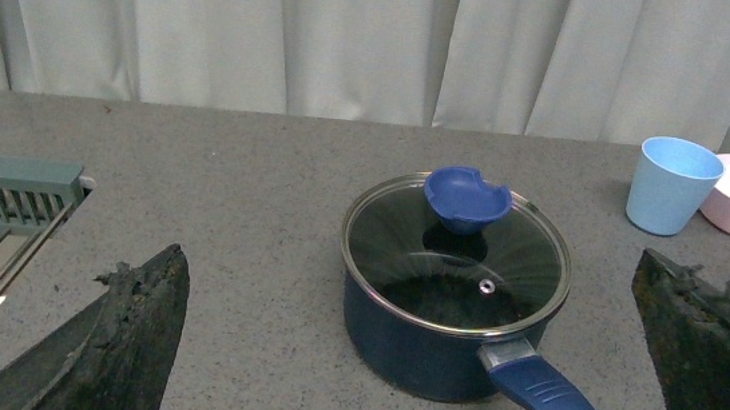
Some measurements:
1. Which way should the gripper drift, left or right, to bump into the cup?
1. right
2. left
1.
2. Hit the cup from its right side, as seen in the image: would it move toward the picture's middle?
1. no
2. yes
2.
